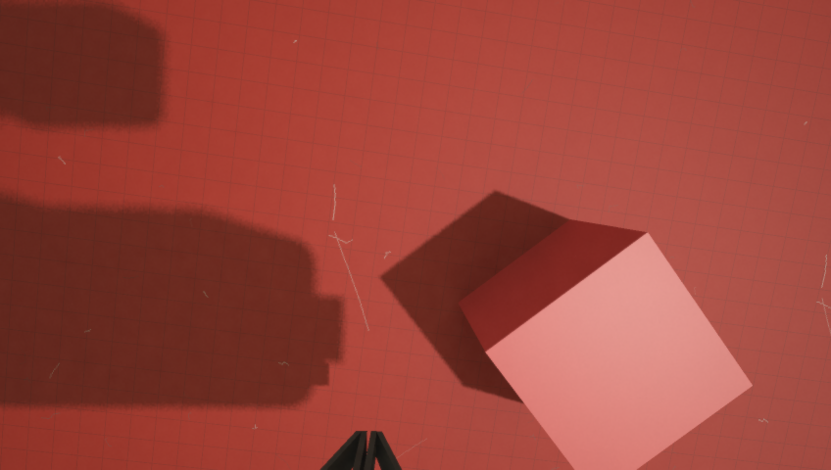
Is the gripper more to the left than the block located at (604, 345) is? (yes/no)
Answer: yes
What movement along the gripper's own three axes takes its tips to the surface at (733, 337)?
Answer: 5.1 inches to the right; 0.7 inches up; 1.5 inches forward
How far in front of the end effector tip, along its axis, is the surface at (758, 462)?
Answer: 1.6 inches
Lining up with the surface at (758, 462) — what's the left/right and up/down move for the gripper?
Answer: 5.7 inches to the right; 1.2 inches down
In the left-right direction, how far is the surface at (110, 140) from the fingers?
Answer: 3.5 inches to the left
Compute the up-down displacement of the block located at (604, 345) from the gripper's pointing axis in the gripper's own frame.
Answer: 1.3 inches up
